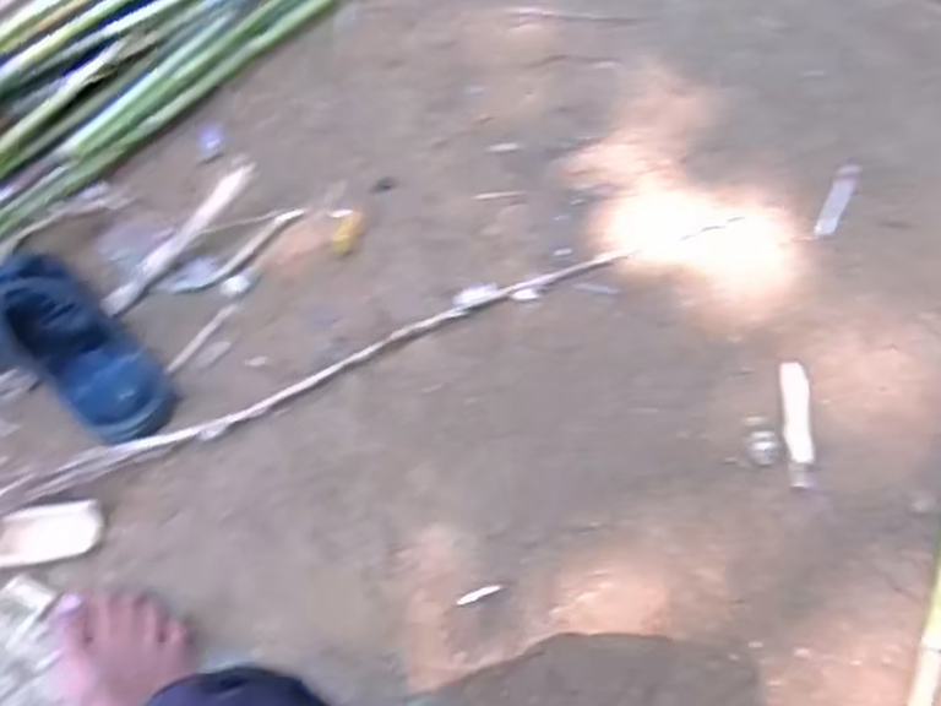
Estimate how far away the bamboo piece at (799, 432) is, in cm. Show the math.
Edges: (792, 361), (802, 489)
Physical span ≈ 11.6 cm
Apparent span = √((802 − 792)² + (489 − 361)²) = 128 px
Focal length ≈ 960 px
Distance = focal length × physical span ÷ apparent span = 960 × 11.6 ÷ 128 = 87.0 cm
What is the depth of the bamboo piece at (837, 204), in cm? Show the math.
Edges: (852, 163), (823, 237)
Physical span ≈ 8.6 cm
Apparent span = √((852 − 823)² + (237 − 163)²) = 79 px
Distance = focal length × physical span ÷ apparent span = 960 × 8.6 ÷ 79 = 104.5 cm
